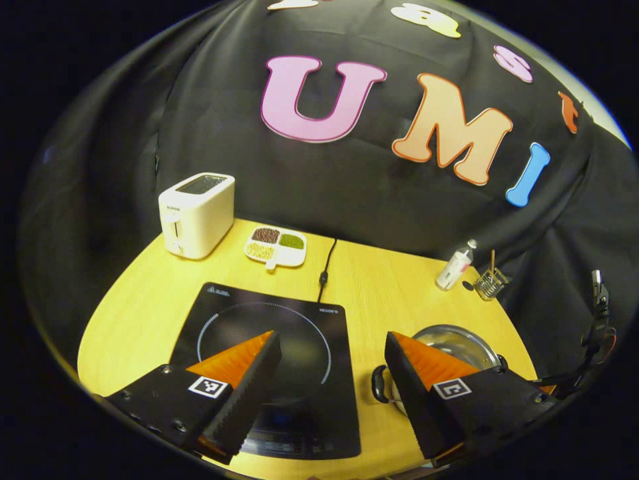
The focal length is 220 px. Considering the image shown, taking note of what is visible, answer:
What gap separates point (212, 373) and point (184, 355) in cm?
21.7

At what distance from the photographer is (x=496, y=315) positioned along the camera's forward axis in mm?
452

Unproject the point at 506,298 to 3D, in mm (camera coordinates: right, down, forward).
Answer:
(893, 317, 685)

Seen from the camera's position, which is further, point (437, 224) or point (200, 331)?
point (437, 224)

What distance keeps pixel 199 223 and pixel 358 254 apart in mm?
448

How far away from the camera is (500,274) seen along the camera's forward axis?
0.514 metres

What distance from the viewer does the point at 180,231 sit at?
0.387 meters

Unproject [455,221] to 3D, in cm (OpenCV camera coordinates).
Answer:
(43.8, -7.0, 58.4)

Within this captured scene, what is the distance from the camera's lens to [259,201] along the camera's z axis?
1.961 ft

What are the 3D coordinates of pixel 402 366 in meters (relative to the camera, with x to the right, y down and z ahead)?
(0.046, 0.083, 0.095)

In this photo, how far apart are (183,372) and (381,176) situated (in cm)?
57.5

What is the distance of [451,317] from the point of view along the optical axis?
447mm

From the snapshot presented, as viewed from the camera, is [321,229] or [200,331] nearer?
[200,331]

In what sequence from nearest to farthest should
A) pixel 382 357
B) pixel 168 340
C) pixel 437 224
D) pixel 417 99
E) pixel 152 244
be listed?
1. pixel 168 340
2. pixel 382 357
3. pixel 417 99
4. pixel 152 244
5. pixel 437 224

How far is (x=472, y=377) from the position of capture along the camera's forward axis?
0.193ft

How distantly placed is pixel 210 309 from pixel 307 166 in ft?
1.441

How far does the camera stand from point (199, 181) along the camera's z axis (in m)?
0.484

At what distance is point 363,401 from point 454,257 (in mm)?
476

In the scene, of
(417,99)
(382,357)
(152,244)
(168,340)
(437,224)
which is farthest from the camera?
(437,224)

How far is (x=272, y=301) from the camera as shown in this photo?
0.351 m

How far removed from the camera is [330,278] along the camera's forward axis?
1.693 feet

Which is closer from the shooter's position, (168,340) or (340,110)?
(168,340)

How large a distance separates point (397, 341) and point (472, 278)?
0.717 m
